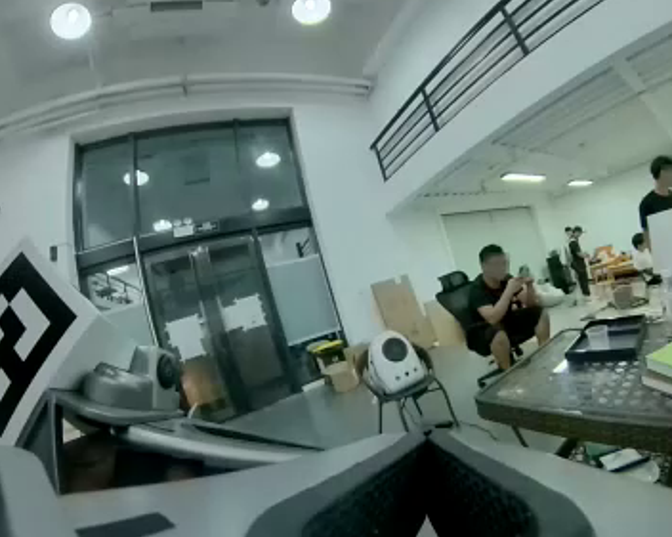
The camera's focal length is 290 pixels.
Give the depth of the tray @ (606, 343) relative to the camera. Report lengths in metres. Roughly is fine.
0.56 m
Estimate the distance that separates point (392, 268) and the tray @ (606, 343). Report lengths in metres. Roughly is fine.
4.02 m
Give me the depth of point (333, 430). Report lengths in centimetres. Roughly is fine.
241 cm
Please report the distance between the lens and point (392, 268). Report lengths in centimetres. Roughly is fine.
458 cm
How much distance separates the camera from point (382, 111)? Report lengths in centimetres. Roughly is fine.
463 cm
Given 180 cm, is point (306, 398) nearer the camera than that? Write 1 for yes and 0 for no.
0
